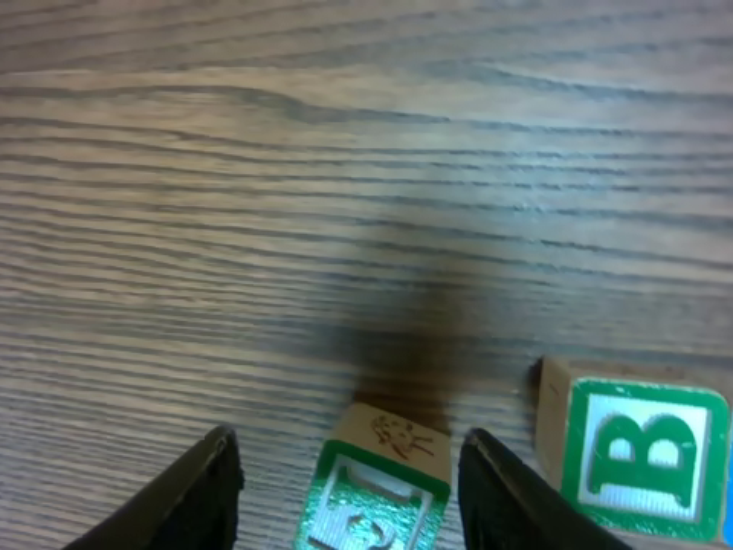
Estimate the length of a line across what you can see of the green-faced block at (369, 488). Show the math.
Actual size: about 2.8 cm
Edge pixels: (315, 472), (443, 511)
Apparent size = sqrt((443 - 315)^2 + (511 - 472)^2) = 134 px
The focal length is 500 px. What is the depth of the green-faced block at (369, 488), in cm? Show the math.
Depth = focal length * actual size / apparent size = 500 * 2.8 / 134 = 10.4 cm
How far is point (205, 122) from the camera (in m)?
0.147
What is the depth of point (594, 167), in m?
0.127
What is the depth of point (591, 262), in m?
0.127
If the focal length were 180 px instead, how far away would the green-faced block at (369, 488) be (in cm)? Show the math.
Depth = focal length * actual size / apparent size = 180 * 2.8 / 134 = 3.8 cm
